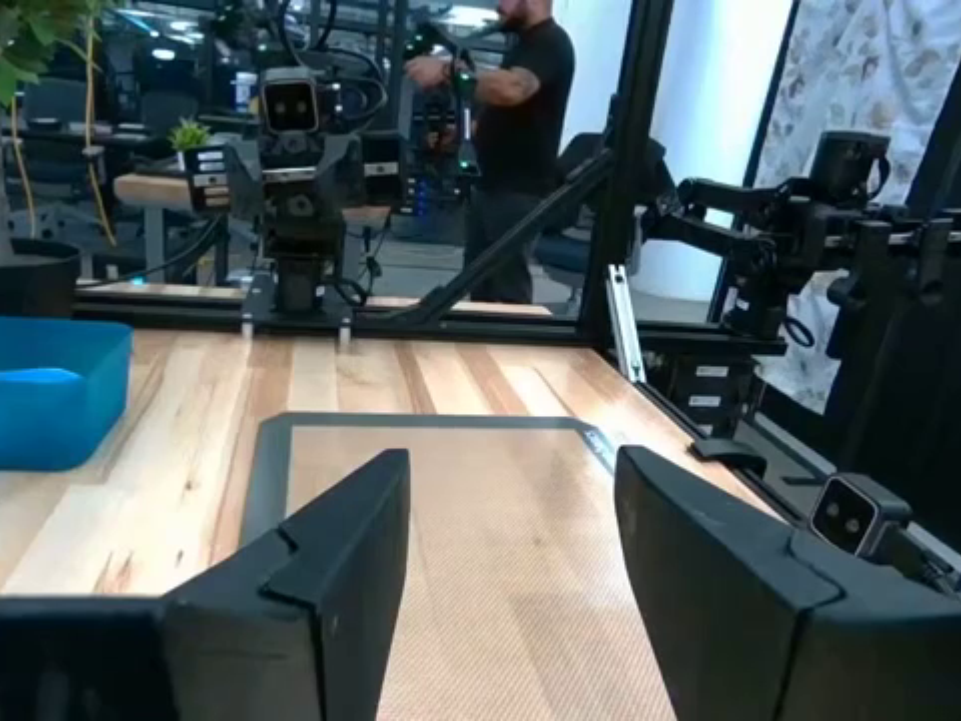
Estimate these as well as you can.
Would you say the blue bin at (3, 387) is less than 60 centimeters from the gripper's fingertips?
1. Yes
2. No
1

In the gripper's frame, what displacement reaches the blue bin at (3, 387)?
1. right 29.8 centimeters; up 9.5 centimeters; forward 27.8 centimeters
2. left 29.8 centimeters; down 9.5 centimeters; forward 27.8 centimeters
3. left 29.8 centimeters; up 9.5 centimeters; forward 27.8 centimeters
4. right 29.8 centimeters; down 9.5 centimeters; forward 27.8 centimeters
2

